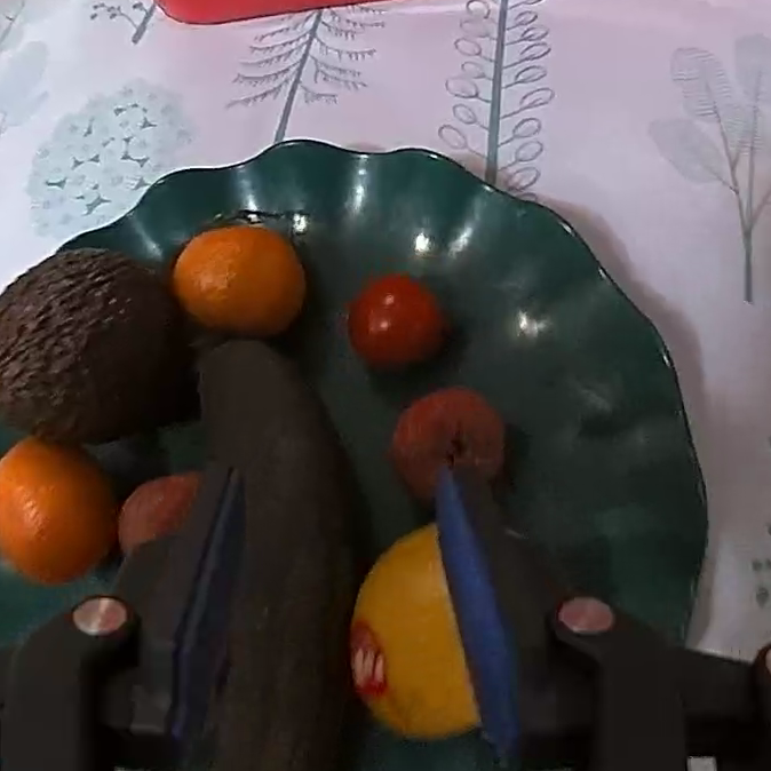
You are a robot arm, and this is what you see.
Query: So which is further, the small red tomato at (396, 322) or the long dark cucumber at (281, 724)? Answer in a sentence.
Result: Of the small red tomato at (396, 322) and the long dark cucumber at (281, 724), the more remote from the camera is the small red tomato.
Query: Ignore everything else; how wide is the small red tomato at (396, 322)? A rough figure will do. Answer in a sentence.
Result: Side to side, the width of the small red tomato at (396, 322) is about 0.03 m.
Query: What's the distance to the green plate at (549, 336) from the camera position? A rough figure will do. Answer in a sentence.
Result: In camera coordinates, the green plate at (549, 336) has a depth of 0.19 m.
